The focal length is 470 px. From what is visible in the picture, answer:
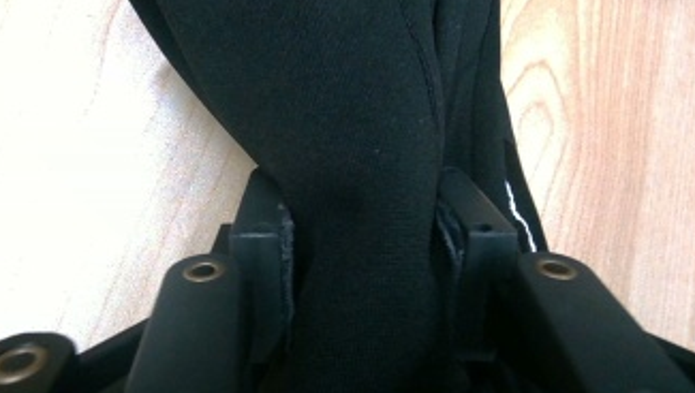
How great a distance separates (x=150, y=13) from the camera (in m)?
0.095

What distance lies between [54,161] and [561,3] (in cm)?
15.1

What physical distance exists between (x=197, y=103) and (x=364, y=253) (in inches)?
2.47

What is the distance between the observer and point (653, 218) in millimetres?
132

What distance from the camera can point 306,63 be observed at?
84 mm

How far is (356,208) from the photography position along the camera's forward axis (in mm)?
86

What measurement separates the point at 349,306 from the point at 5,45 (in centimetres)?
10.8

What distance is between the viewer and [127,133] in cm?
11.2

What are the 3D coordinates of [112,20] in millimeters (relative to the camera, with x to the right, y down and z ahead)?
(-62, -46, 119)

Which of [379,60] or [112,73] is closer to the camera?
[379,60]

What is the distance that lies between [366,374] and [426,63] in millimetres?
60

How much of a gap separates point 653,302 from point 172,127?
13.3cm

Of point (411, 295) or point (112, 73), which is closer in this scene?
point (411, 295)

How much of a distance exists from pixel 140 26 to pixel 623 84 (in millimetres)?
140

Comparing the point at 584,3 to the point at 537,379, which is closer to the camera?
the point at 537,379

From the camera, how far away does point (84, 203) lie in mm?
105

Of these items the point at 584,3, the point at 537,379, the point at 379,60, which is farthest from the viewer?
the point at 584,3

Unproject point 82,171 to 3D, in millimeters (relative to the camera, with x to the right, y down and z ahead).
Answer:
(-63, -6, 107)

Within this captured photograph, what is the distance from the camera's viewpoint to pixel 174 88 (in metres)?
0.117

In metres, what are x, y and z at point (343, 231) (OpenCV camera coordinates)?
(-0.001, 0.007, 0.086)

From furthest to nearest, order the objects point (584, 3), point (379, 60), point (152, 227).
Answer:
1. point (584, 3)
2. point (152, 227)
3. point (379, 60)

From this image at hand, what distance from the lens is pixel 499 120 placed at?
11.7 cm

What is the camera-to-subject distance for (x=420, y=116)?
0.087m
